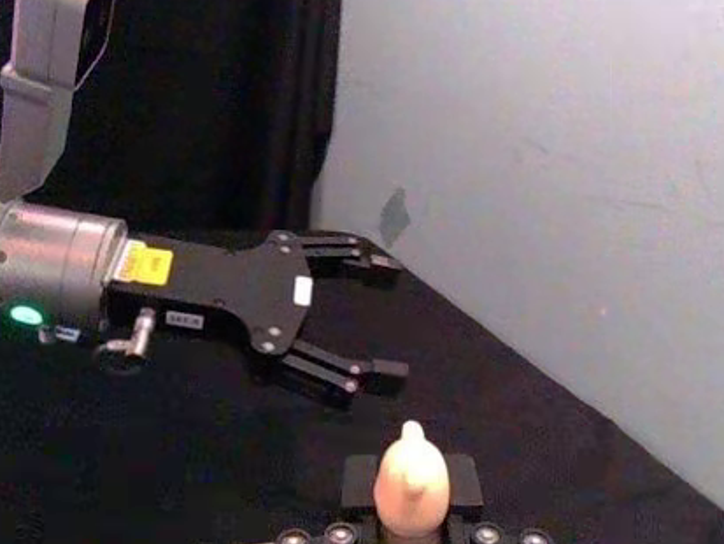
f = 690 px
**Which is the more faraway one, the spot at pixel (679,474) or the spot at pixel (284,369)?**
the spot at pixel (679,474)

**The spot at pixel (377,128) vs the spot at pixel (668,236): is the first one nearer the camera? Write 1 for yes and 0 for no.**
0

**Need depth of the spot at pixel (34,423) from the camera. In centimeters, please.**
about 45.3 centimeters

